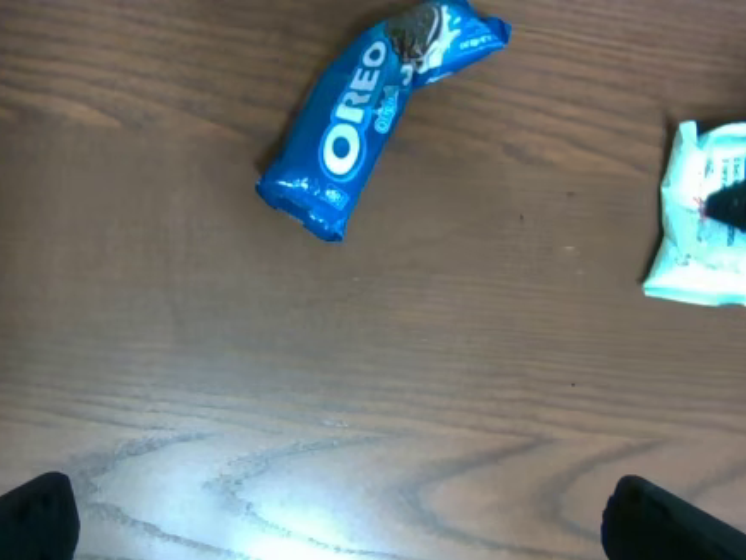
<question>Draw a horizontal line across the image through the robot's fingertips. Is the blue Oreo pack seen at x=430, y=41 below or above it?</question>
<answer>above</answer>
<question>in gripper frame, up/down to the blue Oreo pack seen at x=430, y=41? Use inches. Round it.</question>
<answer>up: 3 inches</answer>
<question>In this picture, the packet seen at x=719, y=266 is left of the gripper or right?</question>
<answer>right</answer>
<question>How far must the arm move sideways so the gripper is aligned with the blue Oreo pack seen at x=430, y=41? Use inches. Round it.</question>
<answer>right: 2 inches</answer>
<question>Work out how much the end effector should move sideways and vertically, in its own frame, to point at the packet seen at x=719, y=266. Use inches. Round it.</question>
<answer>right: 10 inches, then down: 3 inches</answer>
